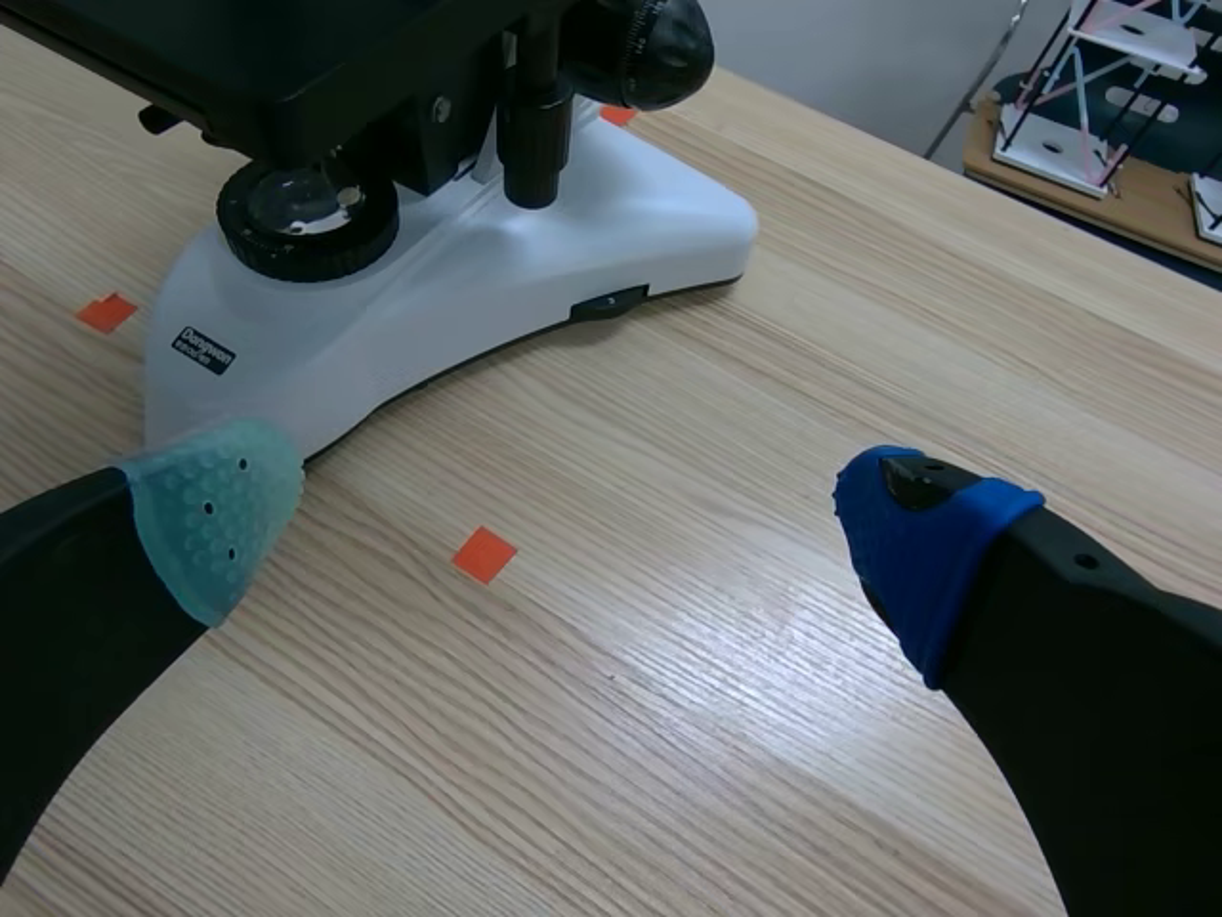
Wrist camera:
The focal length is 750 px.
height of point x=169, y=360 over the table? 2in
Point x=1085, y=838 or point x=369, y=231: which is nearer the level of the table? point x=369, y=231
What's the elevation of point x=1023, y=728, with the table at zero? 8in
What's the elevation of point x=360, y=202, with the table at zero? 3in
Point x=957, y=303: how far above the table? 0in
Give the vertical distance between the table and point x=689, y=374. 0in
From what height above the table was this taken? 11in
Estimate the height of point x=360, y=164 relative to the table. 3in
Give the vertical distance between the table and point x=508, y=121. 4in
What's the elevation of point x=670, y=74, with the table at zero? 5in
